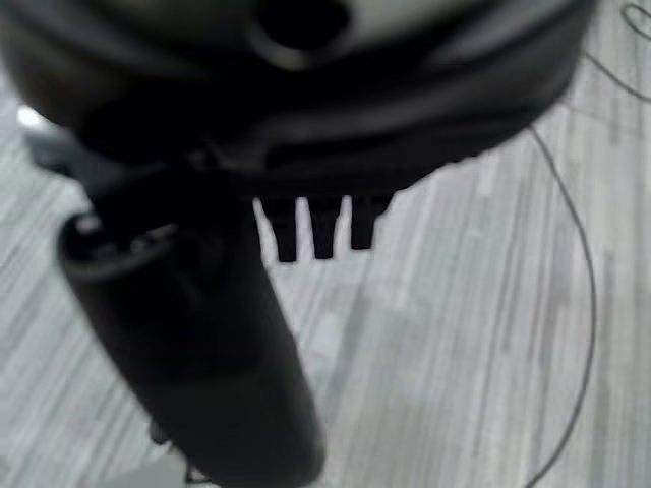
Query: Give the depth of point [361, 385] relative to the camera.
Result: Roughly 51.7 cm
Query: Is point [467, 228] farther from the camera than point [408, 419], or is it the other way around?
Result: Point [467, 228]
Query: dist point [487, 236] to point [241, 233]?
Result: Roughly 63.9 cm
